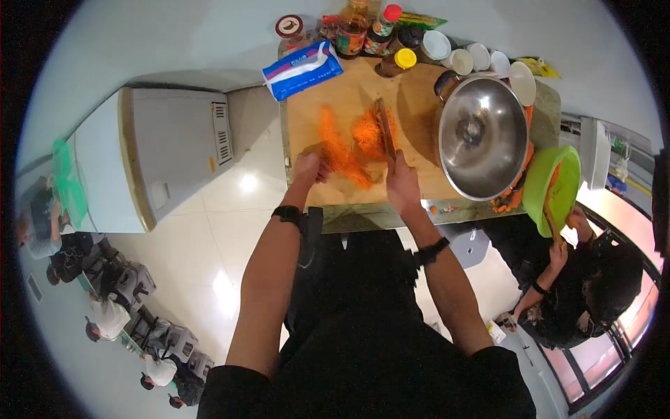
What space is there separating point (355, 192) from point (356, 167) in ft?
0.261

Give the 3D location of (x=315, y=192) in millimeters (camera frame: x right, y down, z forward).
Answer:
(-74, -34, 599)

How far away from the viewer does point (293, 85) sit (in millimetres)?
422

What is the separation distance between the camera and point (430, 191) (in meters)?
0.629

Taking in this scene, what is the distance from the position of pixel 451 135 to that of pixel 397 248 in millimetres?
405

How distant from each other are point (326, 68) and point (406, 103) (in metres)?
0.237

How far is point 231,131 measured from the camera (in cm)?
115.9

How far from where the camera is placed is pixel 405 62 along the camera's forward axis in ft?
1.106

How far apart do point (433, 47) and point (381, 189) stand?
0.434 m

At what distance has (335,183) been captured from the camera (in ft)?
1.923

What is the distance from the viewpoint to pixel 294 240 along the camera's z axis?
36.0cm

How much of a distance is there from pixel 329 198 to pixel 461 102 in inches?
18.97

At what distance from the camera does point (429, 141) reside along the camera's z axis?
561 millimetres

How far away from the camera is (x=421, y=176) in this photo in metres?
0.609

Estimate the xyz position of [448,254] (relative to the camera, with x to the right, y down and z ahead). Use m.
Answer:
(0.225, 0.106, 0.402)

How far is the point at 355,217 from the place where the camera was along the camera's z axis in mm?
662

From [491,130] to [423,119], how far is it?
0.767 ft

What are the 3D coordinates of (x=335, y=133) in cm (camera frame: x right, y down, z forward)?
(-1.5, -18.0, 52.8)
